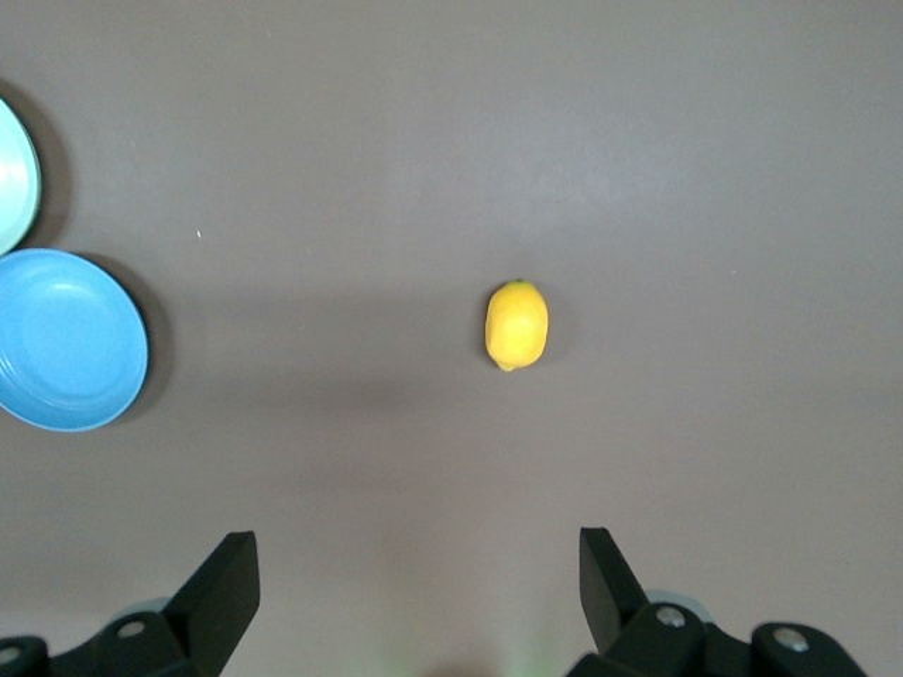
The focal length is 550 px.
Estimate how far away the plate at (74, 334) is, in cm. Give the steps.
Actual size ≈ 19.3 cm
Edges: (74, 255), (74, 430)
Size in pixels = 430 − 255 = 175 px
Depth = focal length × actual size ÷ size in pixels = 550 × 19.3 ÷ 175 = 60.7 cm
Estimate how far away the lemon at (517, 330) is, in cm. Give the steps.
Actual size ≈ 8.7 cm
Edges: (517, 279), (517, 367)
Size in pixels = 367 − 279 = 88 px
Depth = focal length × actual size ÷ size in pixels = 550 × 8.7 ÷ 88 = 54.4 cm
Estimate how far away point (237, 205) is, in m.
0.560
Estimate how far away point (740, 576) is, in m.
0.635
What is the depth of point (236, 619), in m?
0.135
